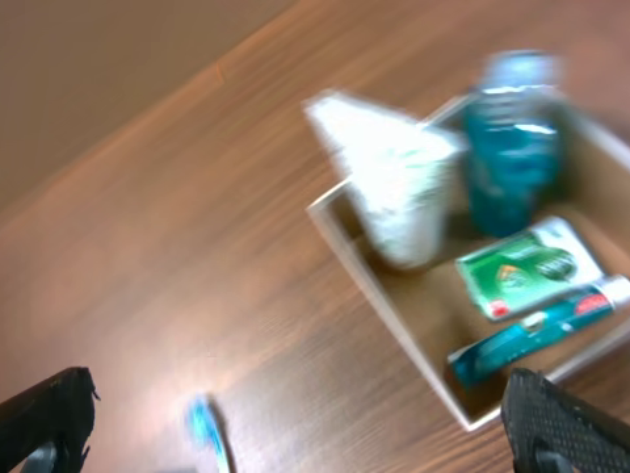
[request] Tell me the coordinates of the blue bottle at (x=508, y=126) in the camera's frame of reference, where the axes are x right, y down, z forward, in centimeters.
[reply] 12.3, -6.6, 25.1
